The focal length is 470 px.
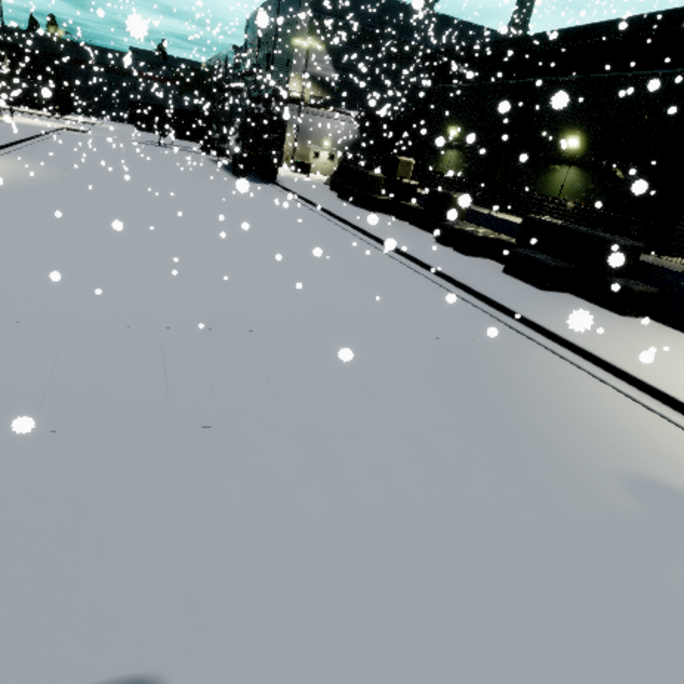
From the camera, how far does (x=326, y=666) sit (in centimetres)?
306

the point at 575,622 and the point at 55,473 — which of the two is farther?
the point at 55,473

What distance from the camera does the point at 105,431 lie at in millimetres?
4885

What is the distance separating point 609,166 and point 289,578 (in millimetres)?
18845

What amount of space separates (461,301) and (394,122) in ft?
133

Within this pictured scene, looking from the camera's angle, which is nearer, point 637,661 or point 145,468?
point 637,661

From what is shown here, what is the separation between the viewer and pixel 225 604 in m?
3.32

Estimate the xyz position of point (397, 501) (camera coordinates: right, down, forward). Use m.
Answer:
(0.56, 1.67, 4.87)

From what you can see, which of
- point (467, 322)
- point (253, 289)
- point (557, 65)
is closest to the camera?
point (253, 289)

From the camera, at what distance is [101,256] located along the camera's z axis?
10.7m

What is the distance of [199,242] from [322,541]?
11481 mm

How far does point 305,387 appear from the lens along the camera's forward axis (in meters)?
6.80

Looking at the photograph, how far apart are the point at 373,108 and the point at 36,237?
1664 inches

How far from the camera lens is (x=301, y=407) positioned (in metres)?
6.22

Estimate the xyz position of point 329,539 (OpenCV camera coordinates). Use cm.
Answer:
(-12, 179, 414)

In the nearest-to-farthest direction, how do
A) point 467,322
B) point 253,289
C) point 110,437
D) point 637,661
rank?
point 637,661 < point 110,437 < point 253,289 < point 467,322

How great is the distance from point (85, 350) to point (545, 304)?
11.5 m

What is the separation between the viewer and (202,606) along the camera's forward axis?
3.27 metres

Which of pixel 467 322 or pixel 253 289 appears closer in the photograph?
pixel 253 289

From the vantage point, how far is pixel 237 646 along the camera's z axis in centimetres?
306

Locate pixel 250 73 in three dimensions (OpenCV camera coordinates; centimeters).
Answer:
(-1067, -3036, 5616)

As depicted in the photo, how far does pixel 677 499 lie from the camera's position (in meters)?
6.05

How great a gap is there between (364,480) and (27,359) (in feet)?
15.3
